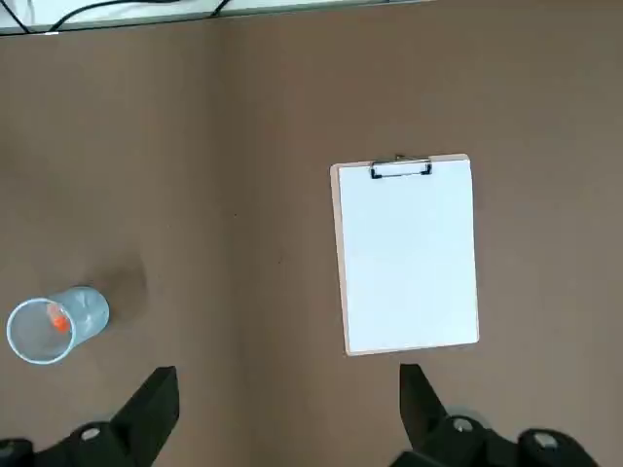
<question>I'd like to know the distance between the point at (163, 389) and the point at (507, 148).
A) 62.6 cm
B) 17.0 cm
C) 32.6 cm</question>
<answer>A)</answer>
<question>I'd like to know the distance between the point at (172, 66) and the point at (368, 342).
A) 53.3 cm
B) 16.8 cm
C) 29.9 cm</question>
<answer>A)</answer>
<question>I'd like to know the distance between the point at (241, 285) and the point at (510, 147).
A) 48.3 cm
B) 76.2 cm
C) 120.4 cm
D) 190.1 cm</question>
<answer>A)</answer>
<question>The point at (241, 285) — depth?
A) 87.4 cm
B) 60.0 cm
C) 127.2 cm</question>
<answer>B)</answer>
<question>Depth check: which is nearer the camera, the point at (163, 389) or the point at (172, 66)?
A) the point at (172, 66)
B) the point at (163, 389)</question>
<answer>B)</answer>
<question>Need depth of the point at (507, 148) from the camera.
A) 59.9 cm
B) 32.3 cm</question>
<answer>A)</answer>
